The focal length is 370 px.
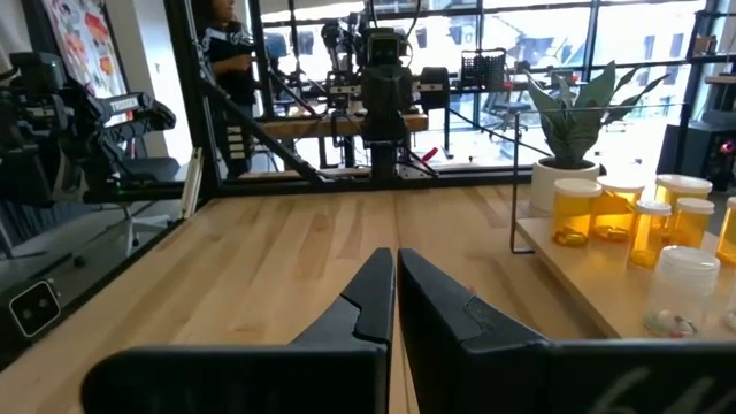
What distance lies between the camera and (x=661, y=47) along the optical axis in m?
3.101

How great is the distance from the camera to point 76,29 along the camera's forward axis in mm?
2989

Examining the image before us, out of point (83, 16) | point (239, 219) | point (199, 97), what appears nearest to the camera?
point (239, 219)

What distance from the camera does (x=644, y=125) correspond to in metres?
3.116

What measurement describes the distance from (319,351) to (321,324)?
0.094 ft

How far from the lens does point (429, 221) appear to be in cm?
60.1

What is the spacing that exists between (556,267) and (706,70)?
3.579 m

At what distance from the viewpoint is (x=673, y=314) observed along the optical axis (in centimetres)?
26.4

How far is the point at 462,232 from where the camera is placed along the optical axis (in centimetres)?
55.7

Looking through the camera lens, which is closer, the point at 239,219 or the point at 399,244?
the point at 399,244

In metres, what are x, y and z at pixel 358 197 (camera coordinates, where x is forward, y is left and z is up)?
(0.728, 0.017, 0.025)

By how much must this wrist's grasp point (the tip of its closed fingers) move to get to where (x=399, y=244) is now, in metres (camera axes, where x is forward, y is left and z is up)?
(0.424, -0.035, -0.030)

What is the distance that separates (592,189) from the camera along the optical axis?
0.382 meters

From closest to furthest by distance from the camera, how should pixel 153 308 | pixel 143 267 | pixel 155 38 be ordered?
pixel 153 308 < pixel 143 267 < pixel 155 38

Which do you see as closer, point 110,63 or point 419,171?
point 419,171

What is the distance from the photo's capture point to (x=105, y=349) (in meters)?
0.360

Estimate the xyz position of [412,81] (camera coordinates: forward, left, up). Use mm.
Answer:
(565, -68, 195)

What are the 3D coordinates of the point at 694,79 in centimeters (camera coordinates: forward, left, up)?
(284.2, -250.0, 99.8)

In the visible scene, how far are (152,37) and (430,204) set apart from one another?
12.372 ft

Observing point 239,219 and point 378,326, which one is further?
point 239,219

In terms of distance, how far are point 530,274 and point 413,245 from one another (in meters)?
0.156

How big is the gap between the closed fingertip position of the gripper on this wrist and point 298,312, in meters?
0.314

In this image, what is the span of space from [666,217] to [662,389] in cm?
40.8

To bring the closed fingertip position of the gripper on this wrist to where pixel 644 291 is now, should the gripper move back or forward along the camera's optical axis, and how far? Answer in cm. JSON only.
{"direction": "forward", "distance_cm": 21.4}

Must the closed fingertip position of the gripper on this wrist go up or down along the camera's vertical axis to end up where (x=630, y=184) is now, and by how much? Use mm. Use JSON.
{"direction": "up", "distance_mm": 45}

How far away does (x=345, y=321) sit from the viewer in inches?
2.56

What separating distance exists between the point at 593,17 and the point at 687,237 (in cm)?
368.1
